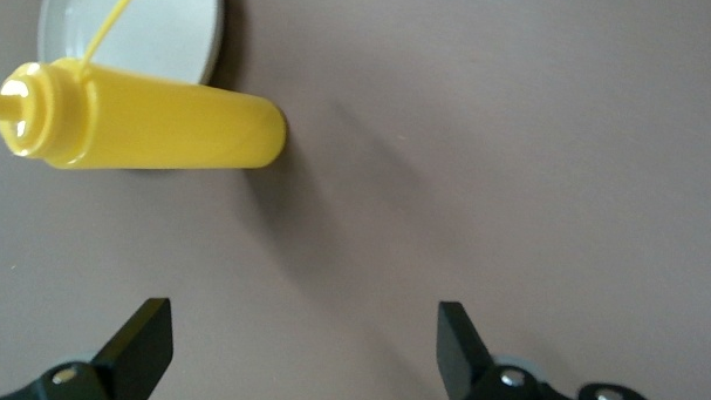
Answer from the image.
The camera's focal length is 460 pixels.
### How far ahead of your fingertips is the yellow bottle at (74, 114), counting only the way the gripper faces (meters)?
0.017 meters

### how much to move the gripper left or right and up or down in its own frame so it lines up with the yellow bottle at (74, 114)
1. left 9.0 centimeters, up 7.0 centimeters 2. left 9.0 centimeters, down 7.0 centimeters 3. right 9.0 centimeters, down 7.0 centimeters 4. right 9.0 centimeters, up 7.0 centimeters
1

